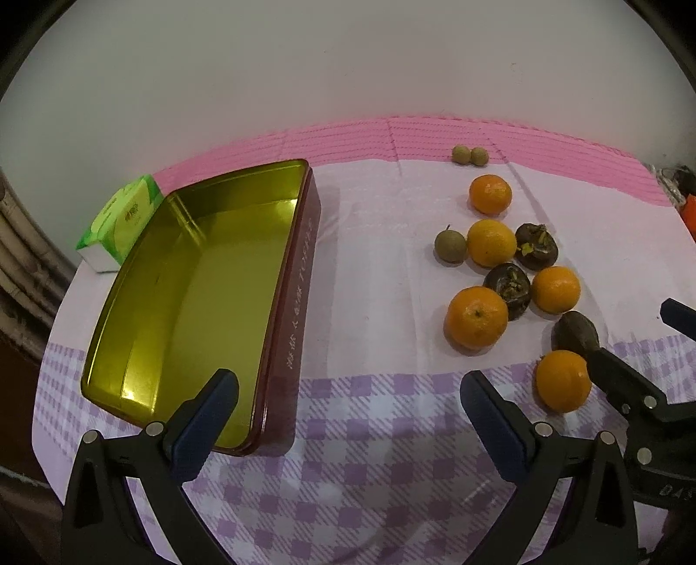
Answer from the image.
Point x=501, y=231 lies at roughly 173 millimetres from the camera.
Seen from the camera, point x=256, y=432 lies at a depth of 104 millimetres.
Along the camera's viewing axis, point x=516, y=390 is 138 millimetres out.
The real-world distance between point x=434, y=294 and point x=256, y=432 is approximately 145 millimetres.
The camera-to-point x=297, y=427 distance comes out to 147 millimetres.
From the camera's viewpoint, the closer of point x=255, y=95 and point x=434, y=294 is point x=434, y=294.
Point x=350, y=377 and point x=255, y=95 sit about 439 millimetres from each other.
